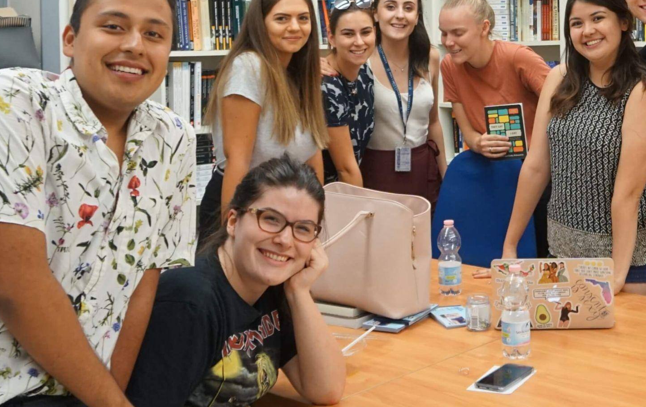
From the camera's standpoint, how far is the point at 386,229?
2349 mm

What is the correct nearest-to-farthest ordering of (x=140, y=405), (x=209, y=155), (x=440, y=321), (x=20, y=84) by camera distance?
(x=20, y=84), (x=140, y=405), (x=440, y=321), (x=209, y=155)

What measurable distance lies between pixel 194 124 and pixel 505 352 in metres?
2.65

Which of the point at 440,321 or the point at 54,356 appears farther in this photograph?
the point at 440,321

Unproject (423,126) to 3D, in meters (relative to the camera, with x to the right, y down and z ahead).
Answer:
(0.40, -0.31, 3.62)

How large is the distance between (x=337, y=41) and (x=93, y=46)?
1941 millimetres

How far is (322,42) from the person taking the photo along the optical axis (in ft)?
15.9

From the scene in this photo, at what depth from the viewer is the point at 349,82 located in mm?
3392

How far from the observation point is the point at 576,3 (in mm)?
2583

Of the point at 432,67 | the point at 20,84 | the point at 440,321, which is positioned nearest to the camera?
the point at 20,84

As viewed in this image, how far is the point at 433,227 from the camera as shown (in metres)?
3.28

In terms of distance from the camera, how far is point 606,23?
2522 millimetres

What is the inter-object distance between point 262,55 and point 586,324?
1.37 meters

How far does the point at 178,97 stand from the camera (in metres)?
4.37

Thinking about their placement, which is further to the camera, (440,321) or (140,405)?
(440,321)

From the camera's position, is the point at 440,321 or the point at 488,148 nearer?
the point at 440,321

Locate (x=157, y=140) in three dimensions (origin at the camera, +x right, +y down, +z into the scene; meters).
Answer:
(-0.29, -0.11, 1.60)

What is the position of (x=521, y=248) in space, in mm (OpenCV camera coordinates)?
(673, 152, 3040)

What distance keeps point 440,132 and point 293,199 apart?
197 cm

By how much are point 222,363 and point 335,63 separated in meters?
1.82

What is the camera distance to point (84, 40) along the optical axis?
58.8 inches

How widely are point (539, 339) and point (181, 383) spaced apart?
1003 mm

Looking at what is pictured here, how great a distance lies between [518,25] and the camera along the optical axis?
520cm
